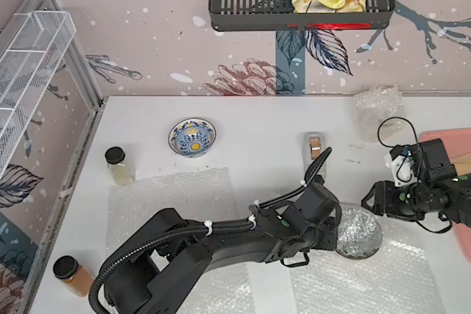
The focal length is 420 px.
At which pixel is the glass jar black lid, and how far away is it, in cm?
(122, 175), 102.1 cm
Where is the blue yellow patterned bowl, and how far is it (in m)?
(190, 137), 1.119 m
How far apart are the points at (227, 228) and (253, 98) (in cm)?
72.8
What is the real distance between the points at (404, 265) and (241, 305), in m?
0.354
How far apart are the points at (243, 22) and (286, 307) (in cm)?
61.5
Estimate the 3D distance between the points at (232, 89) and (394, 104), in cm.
47.6
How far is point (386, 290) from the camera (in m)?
0.869
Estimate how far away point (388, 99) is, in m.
1.106
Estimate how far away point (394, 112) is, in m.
1.100
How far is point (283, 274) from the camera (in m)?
0.890
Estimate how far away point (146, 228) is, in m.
0.516
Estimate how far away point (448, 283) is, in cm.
87.8
